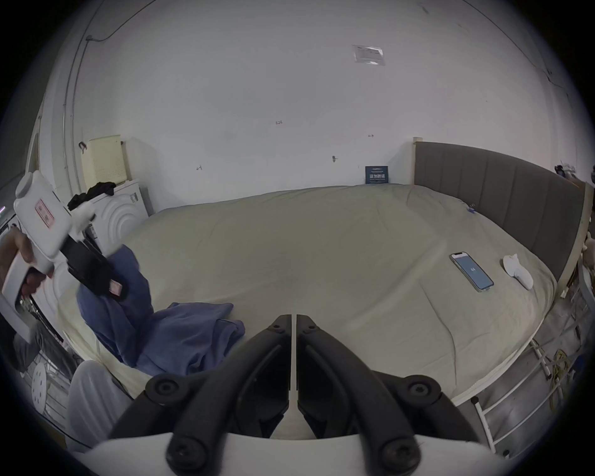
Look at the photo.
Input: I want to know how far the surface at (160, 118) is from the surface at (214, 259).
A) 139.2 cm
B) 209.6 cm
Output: A)
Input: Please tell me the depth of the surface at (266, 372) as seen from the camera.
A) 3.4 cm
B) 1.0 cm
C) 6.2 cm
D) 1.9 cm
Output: C)
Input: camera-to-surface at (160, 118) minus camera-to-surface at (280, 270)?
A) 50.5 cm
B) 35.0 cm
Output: A)
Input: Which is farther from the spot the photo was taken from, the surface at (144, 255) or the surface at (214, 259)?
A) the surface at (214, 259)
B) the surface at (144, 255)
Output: B)
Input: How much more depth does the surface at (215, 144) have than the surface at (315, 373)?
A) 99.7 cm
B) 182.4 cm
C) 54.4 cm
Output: A)
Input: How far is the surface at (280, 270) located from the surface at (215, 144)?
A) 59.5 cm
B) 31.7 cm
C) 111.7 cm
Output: C)
